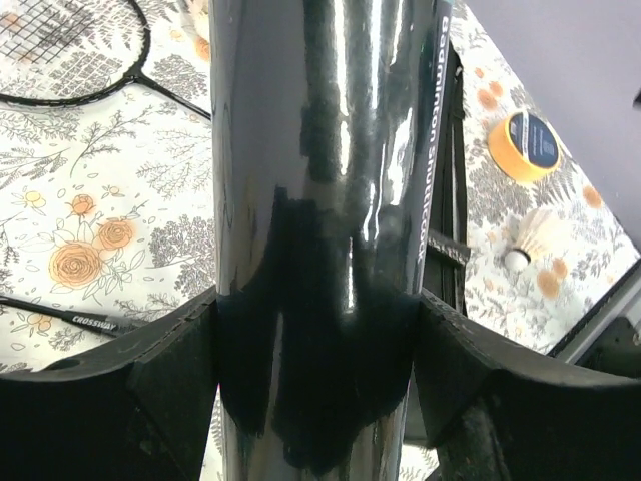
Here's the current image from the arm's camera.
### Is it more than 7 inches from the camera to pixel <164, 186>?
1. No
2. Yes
2.

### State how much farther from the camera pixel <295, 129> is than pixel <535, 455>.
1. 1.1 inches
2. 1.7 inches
1.

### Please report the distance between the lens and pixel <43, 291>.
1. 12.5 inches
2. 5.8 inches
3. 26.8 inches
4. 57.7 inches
1.

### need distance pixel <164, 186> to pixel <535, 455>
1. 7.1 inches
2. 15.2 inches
2.

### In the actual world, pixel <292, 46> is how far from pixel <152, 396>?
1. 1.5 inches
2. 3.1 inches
2.

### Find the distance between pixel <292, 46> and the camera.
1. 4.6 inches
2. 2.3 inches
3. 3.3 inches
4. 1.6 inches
3.

